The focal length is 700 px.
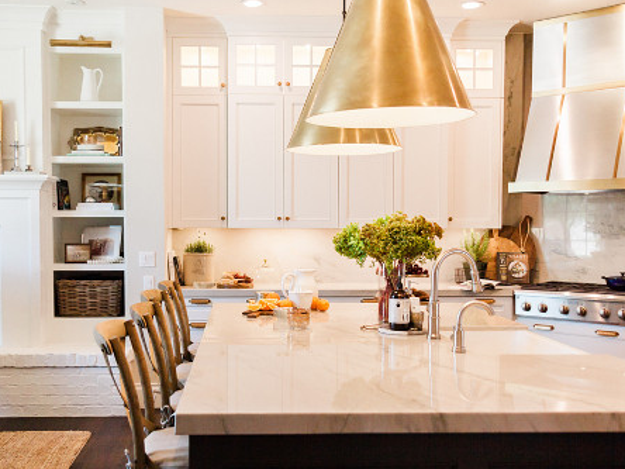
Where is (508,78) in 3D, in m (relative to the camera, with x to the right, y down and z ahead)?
(1.52, -1.21, 5.59)

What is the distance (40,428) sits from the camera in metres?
4.48

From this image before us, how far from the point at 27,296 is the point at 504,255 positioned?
3.53 metres

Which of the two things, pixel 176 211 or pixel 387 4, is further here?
pixel 176 211

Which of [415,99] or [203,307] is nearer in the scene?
[415,99]

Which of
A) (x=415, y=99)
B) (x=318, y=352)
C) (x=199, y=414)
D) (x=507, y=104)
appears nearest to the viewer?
(x=199, y=414)

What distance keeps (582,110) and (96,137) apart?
3480mm

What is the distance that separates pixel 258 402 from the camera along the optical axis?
5.53 feet

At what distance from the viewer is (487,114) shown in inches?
212

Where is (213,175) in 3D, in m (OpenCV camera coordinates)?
(-0.75, -0.44, 5.23)

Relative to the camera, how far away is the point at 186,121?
205 inches

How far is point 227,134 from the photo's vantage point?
5.23m

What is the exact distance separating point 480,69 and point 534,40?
42 cm

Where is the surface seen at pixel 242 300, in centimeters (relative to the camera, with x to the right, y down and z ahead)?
(-50, 47, 500)

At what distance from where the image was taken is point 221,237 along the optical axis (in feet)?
18.3

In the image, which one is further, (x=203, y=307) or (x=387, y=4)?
(x=203, y=307)

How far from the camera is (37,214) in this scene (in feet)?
16.0

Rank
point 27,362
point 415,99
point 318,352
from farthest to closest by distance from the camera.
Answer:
point 27,362 → point 318,352 → point 415,99

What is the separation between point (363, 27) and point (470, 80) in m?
3.56

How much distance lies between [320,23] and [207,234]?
1830mm

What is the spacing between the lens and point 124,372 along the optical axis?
206 cm

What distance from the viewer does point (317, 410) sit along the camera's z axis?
5.32ft

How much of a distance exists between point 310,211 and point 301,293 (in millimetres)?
1969
